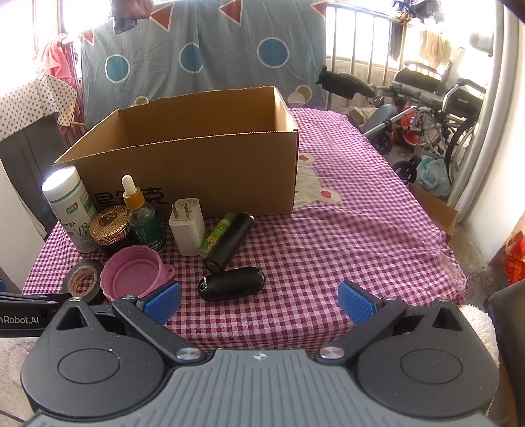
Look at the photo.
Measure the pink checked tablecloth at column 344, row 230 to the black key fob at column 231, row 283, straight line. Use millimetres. 150 millimetres
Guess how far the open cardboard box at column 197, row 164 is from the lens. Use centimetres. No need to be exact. That's 24 centimetres.
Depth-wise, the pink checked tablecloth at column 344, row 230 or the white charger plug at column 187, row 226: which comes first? The white charger plug is nearer the lens.
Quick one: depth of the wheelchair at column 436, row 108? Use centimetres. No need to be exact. Close to 84 centimetres.
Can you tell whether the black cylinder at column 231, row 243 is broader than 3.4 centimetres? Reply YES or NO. NO
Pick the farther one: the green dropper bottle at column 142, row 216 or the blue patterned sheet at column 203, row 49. The blue patterned sheet is further.
